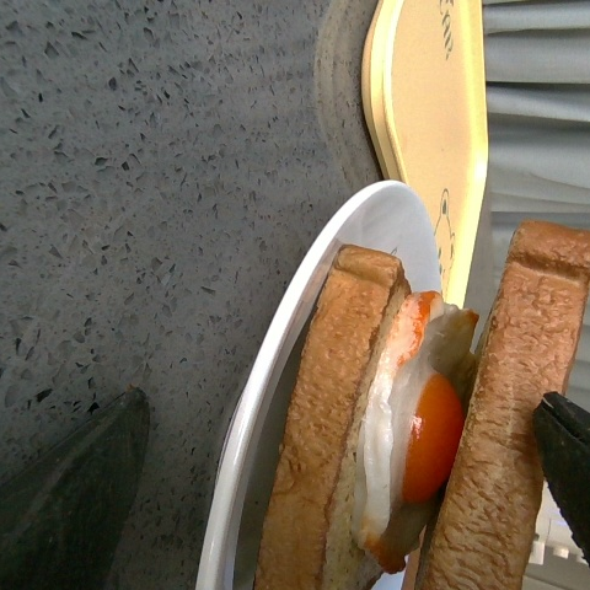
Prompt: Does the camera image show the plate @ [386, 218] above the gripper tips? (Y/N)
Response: Y

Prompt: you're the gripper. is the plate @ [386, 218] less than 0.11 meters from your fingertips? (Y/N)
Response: Y

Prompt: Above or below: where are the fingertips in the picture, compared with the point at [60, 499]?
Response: above

